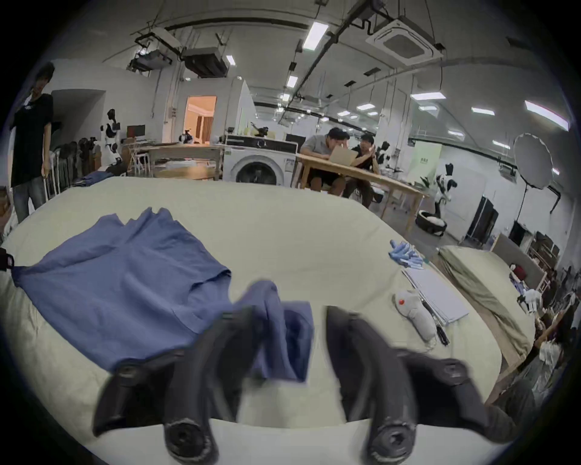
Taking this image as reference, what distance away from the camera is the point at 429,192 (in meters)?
3.031

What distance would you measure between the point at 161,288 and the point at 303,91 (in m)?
9.072

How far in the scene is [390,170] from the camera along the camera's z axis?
3602 millimetres

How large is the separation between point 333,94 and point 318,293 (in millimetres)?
9409

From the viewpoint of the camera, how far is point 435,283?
0.374 metres

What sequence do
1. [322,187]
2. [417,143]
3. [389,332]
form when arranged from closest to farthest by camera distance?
[389,332]
[322,187]
[417,143]

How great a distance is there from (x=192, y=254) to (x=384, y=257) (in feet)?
1.697

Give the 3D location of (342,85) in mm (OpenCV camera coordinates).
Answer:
(2523, -7133, 6092)

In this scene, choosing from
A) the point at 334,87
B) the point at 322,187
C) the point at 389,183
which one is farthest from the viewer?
the point at 334,87

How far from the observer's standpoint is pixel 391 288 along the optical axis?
0.348 m

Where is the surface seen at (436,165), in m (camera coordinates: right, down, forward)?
(3.727, -1.708, 3.135)

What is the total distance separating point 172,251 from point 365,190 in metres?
2.309

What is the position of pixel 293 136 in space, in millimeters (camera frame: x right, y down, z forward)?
(122, -4399, 7069)

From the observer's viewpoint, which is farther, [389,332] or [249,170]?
[249,170]

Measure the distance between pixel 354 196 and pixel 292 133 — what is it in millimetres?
6277

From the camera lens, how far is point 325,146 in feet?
6.334

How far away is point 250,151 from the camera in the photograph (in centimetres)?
124.1

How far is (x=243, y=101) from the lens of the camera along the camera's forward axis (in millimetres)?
5022

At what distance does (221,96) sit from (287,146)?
18.015 feet

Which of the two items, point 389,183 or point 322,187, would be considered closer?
point 389,183

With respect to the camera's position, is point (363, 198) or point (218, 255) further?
point (363, 198)

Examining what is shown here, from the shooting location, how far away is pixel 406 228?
2.020m

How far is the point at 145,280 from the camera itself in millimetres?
225
